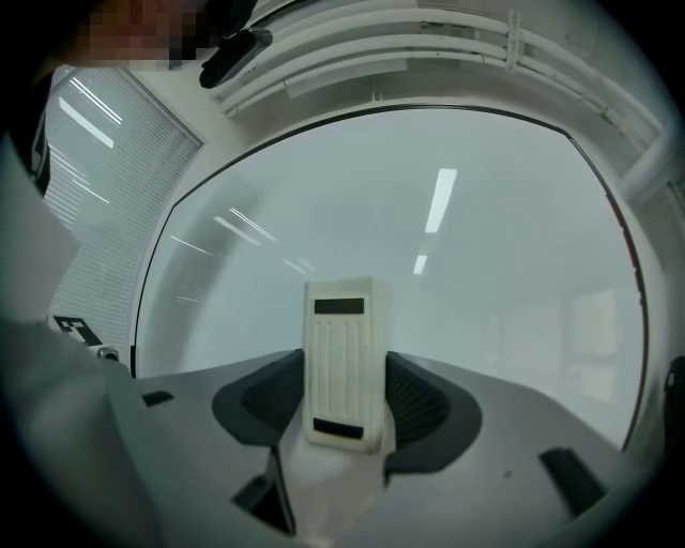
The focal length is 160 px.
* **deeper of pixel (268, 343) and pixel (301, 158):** Pixel (301, 158).
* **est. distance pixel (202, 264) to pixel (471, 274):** 357 mm.
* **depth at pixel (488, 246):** 106 mm.
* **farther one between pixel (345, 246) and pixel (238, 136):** Pixel (238, 136).
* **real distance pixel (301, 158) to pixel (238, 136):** 1484 mm.
